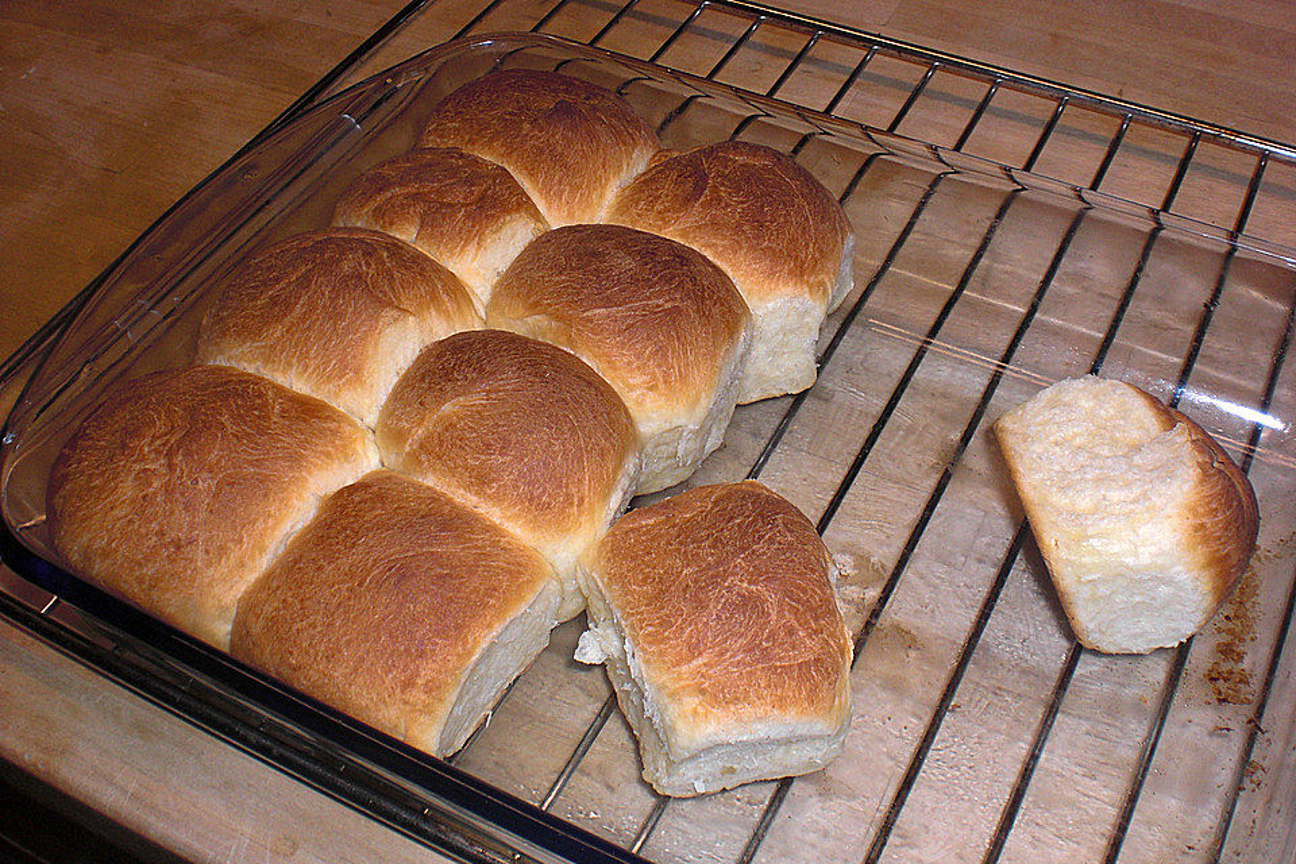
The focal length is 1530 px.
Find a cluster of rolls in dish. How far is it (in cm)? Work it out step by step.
Position in the image: (497, 438)
Edges: (49, 502), (810, 378)
Span in the image = √((810 - 49)² + (502 - 378)²) = 771 px
Real span ≈ 19.3 cm
Depth = focal length × real span / span in the image = 1530 × 19.3 / 771 = 38.3 cm
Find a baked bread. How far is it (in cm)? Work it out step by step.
Position in the image: (196, 488)
Edges: (61, 552), (350, 417)
Span in the image = √((350 - 61)² + (552 - 417)²) = 319 px
Real span ≈ 7.8 cm
Depth = focal length × real span / span in the image = 1530 × 7.8 / 319 = 37.4 cm
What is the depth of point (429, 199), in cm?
44.1
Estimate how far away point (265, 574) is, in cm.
36.8
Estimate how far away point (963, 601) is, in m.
0.39
